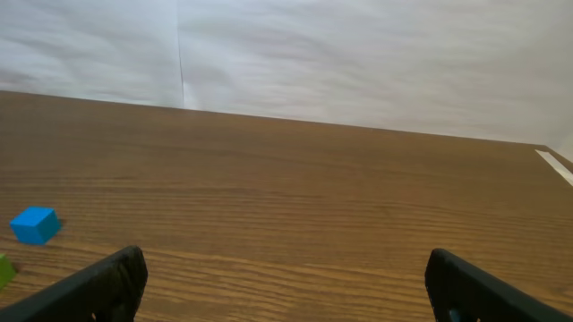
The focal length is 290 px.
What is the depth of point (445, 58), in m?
0.561
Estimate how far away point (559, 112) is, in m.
0.616
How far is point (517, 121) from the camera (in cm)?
62.9
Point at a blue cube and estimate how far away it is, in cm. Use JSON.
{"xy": [37, 223], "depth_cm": 29.3}
